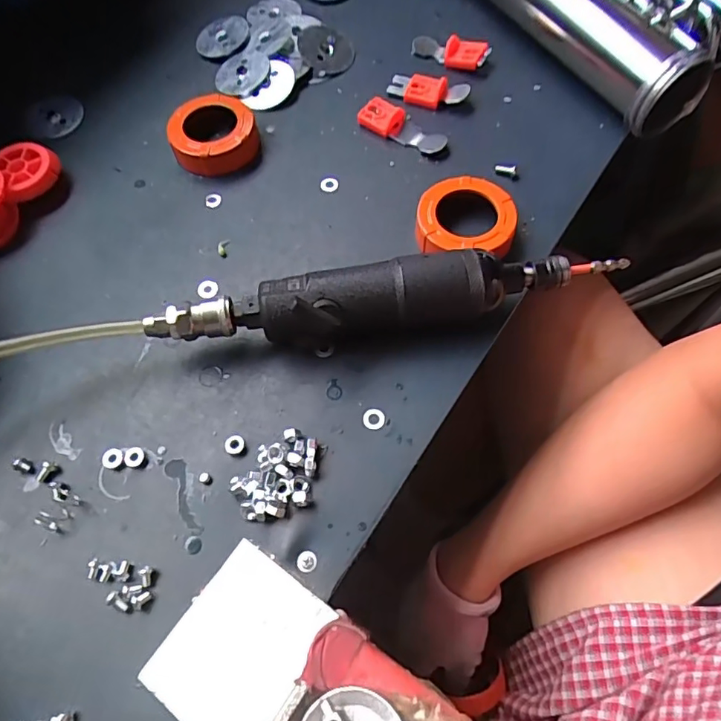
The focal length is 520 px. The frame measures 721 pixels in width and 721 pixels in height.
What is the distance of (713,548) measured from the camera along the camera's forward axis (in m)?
0.358

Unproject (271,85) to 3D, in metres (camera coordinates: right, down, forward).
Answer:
(-0.071, -0.219, 0.418)

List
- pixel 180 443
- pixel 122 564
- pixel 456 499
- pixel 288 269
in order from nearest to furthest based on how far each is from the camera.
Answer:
pixel 122 564 → pixel 180 443 → pixel 288 269 → pixel 456 499

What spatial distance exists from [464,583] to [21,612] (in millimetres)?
270

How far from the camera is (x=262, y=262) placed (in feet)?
1.123

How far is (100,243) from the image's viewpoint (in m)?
0.361

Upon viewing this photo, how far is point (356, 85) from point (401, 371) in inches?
9.87

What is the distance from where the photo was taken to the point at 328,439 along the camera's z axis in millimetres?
290

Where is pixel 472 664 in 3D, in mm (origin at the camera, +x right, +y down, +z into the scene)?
(85, 231, 399)

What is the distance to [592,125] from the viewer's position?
0.381 meters

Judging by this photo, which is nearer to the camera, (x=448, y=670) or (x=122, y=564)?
(x=122, y=564)

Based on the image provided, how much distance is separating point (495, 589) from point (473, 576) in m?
0.018

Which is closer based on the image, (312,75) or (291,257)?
(291,257)

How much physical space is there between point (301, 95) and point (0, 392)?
0.982 feet

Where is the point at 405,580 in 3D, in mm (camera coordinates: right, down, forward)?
(54, 266, 633)

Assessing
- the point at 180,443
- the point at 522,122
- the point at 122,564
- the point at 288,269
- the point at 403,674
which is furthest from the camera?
the point at 522,122

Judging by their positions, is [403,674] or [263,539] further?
[263,539]

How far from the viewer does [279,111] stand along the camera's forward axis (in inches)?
15.85

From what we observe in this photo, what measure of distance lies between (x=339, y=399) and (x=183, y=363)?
0.099m

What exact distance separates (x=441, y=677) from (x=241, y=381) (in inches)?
11.09

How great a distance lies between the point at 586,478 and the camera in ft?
1.153

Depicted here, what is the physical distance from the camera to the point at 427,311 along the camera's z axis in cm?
29.5

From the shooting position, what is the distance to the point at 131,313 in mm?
334
